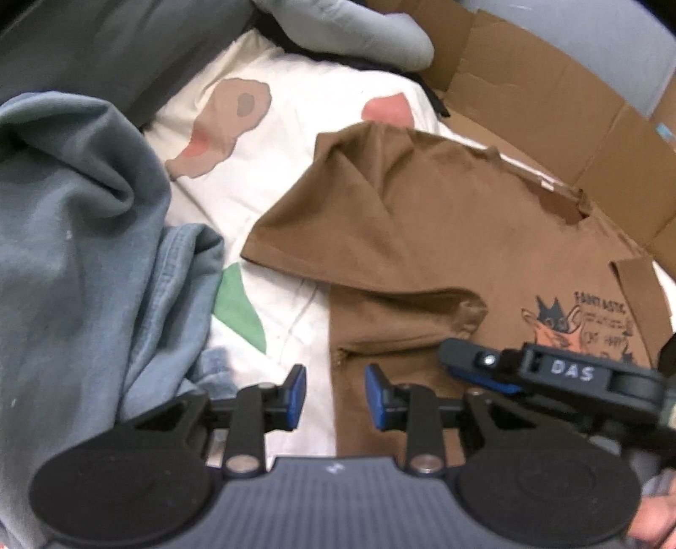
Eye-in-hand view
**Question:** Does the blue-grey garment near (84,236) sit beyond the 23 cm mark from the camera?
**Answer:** no

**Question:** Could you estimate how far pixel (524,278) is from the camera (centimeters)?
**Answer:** 26.0 cm

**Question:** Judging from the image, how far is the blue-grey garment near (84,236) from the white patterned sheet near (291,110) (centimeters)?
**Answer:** 22.9 cm

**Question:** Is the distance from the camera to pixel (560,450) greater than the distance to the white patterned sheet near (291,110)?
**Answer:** no

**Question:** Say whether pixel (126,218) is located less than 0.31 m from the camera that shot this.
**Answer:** yes

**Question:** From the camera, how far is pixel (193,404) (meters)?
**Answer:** 0.084 m

